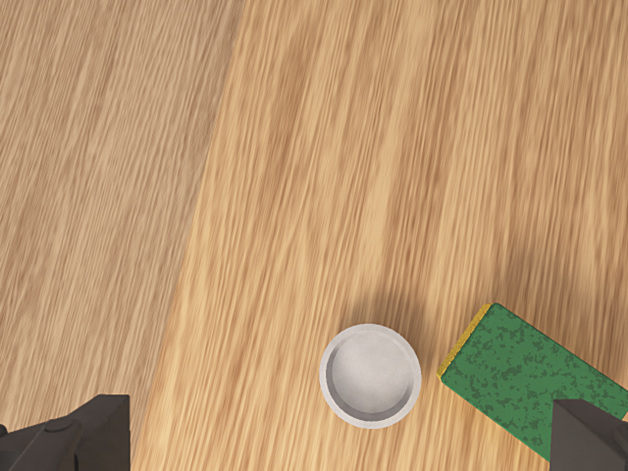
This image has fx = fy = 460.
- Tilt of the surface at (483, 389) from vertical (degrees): 90
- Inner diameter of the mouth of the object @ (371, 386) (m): 0.057
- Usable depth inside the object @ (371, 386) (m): 0.013
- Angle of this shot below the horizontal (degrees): 77
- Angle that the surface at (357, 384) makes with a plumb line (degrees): 90
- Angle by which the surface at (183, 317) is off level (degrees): 0
